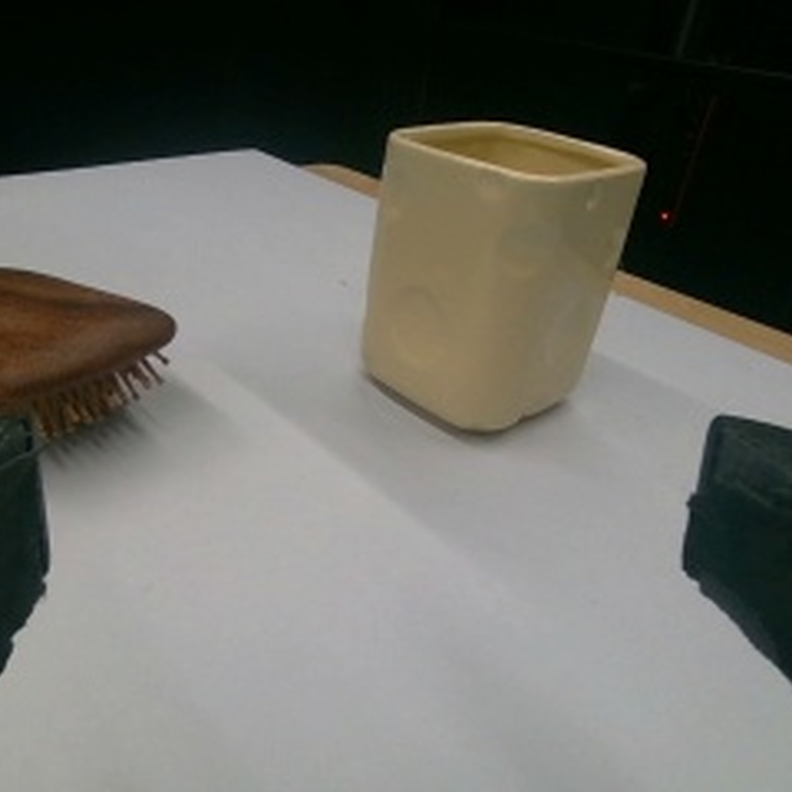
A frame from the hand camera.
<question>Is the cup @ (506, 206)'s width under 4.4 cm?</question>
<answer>no</answer>
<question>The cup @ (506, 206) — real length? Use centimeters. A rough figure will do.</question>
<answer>approximately 14 cm</answer>
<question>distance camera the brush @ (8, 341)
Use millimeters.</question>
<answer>approximately 259 mm</answer>
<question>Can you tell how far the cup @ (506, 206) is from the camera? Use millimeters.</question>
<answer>approximately 246 mm</answer>
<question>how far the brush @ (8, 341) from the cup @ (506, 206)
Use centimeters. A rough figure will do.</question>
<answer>approximately 18 cm</answer>
